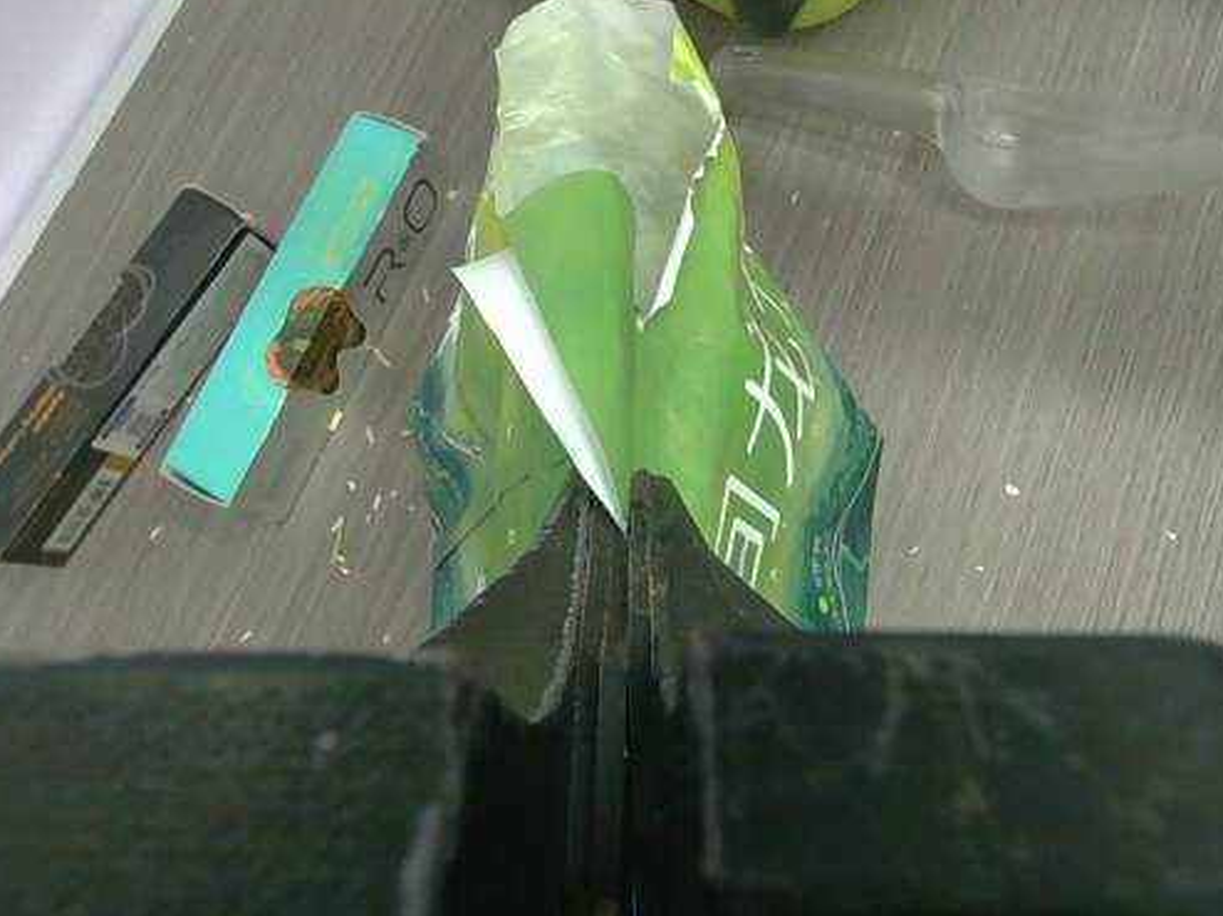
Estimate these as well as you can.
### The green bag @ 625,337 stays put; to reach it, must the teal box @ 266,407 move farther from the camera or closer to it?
Closer.

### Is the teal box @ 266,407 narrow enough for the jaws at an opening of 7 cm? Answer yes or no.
Yes.

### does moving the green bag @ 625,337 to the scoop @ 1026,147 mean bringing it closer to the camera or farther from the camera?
Farther.

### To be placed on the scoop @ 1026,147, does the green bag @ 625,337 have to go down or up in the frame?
Up.

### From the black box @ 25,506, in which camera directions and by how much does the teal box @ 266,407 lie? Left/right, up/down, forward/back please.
Right 11.0 cm, up 4.4 cm, back 0.7 cm.

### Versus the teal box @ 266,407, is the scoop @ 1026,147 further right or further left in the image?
Right.

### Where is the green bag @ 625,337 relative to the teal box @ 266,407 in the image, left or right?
Right.

